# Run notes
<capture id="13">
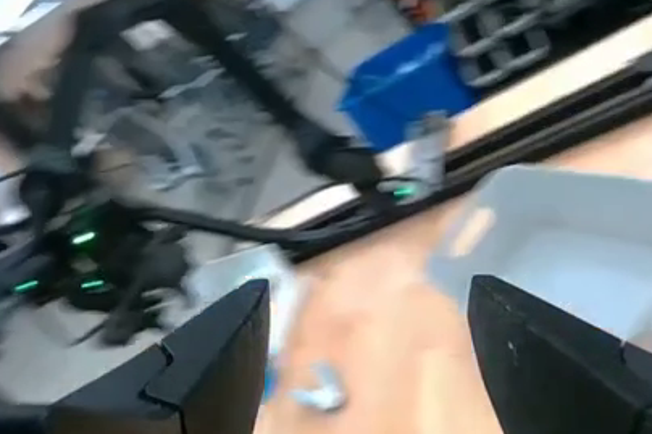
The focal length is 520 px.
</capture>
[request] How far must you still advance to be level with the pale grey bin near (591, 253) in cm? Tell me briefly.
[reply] About 31 centimetres.
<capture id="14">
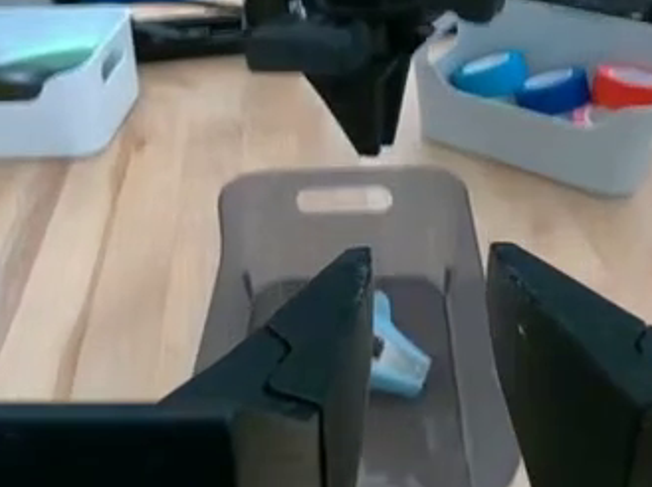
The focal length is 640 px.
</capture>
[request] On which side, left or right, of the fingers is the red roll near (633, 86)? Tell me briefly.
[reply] Right.
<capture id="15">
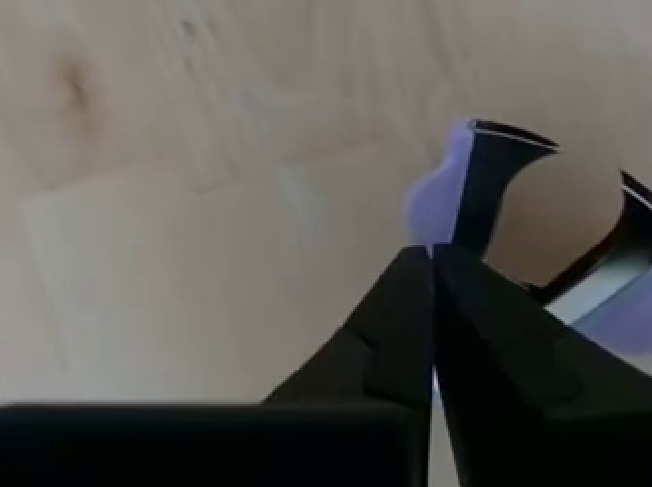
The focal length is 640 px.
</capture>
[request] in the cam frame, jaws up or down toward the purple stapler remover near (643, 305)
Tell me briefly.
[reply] It's down.
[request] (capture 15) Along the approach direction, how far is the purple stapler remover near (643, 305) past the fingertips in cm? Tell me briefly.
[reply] Around 1 centimetre forward.
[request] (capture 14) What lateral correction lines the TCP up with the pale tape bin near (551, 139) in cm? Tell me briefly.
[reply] Roughly 12 centimetres to the right for the pale tape bin near (551, 139).
